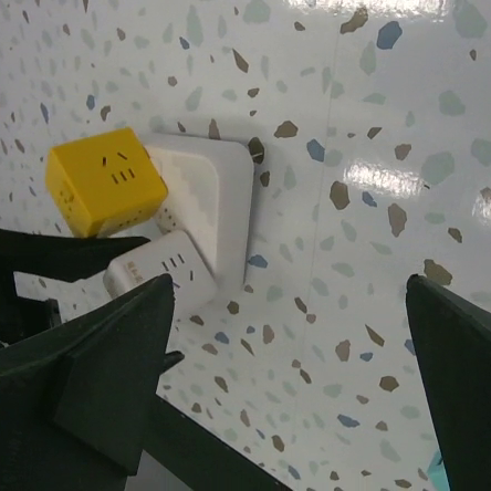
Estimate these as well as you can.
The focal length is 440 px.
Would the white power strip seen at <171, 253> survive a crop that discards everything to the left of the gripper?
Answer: No.
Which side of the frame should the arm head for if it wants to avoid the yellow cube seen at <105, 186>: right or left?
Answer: Right.
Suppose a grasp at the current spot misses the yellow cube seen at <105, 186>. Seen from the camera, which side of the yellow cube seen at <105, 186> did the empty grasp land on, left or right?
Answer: Right.
